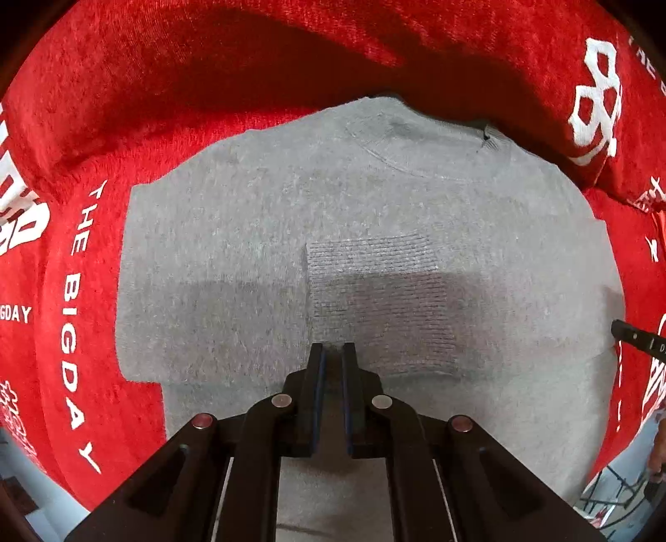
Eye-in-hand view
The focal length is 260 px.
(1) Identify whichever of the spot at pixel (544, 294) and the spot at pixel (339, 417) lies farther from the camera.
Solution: The spot at pixel (544, 294)
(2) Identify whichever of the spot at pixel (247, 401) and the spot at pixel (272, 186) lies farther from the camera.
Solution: The spot at pixel (272, 186)
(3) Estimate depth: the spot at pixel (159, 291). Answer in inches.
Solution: About 5.2 inches
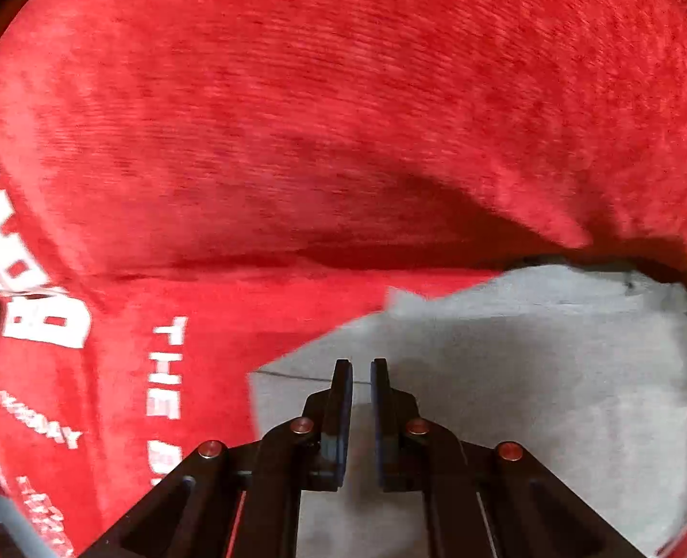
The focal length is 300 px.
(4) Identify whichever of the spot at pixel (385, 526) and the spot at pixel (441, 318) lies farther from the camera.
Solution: The spot at pixel (441, 318)
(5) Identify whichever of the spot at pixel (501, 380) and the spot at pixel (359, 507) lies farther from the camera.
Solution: The spot at pixel (501, 380)
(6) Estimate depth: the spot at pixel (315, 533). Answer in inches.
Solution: About 5.2 inches
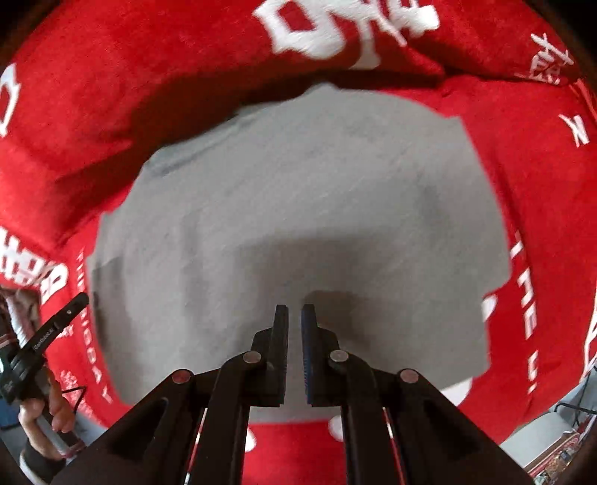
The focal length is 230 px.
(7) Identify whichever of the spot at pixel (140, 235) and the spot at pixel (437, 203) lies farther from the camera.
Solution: The spot at pixel (140, 235)
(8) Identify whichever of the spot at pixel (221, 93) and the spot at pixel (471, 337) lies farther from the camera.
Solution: The spot at pixel (221, 93)
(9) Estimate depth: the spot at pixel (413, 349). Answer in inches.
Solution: About 5.5 inches
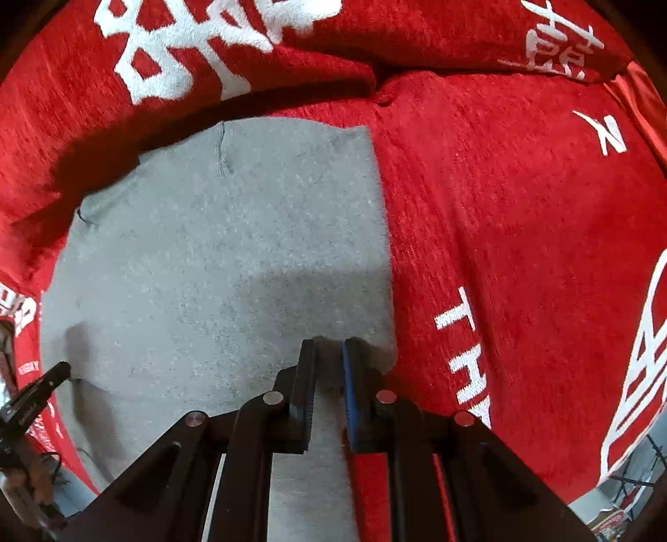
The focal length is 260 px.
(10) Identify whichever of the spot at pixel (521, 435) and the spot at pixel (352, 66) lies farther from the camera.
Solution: The spot at pixel (352, 66)
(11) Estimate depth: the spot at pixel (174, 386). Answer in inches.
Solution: About 5.2 inches
